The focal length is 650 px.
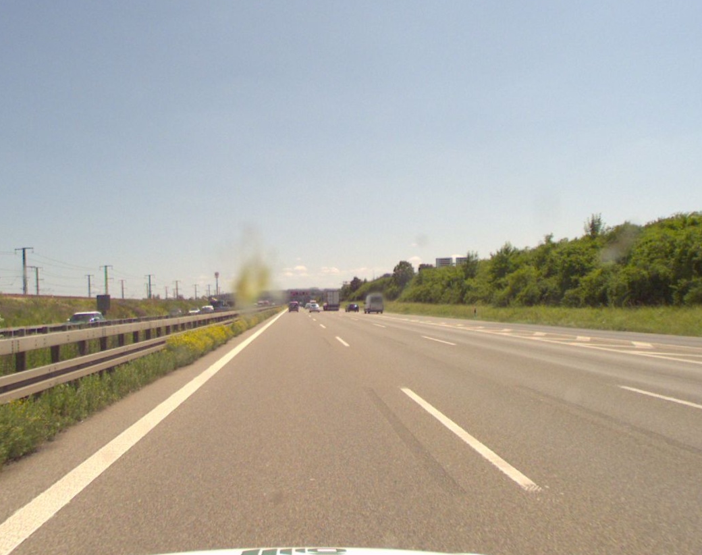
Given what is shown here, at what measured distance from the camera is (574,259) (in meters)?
54.0

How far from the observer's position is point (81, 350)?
1106 cm

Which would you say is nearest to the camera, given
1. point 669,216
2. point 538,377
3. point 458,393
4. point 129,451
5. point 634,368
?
point 129,451

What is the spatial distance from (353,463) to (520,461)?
153 centimetres

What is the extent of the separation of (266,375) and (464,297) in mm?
67827

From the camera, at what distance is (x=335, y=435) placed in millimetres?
7392

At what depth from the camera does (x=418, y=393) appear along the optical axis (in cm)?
1070

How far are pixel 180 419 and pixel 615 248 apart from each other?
167 ft

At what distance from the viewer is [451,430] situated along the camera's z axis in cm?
759

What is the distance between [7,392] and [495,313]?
5137 centimetres

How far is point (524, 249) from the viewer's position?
76.8m

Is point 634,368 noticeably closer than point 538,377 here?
No

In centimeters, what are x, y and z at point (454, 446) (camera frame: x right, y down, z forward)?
(102, 172, 681)

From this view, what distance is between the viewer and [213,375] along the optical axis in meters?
13.5

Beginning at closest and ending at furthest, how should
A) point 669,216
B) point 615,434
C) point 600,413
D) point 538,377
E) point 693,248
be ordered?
point 615,434, point 600,413, point 538,377, point 693,248, point 669,216

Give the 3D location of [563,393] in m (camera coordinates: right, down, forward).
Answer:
(3.25, 1.80, 10.62)

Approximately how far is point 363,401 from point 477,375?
4.11 metres

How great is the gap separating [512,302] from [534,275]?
4.40 metres

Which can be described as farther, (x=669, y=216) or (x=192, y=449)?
(x=669, y=216)

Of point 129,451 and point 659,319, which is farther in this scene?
point 659,319

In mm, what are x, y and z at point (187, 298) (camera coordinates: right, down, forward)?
(-5996, 762, 23089)

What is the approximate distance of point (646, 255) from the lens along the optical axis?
4171 cm

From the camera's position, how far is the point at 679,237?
42.2 metres
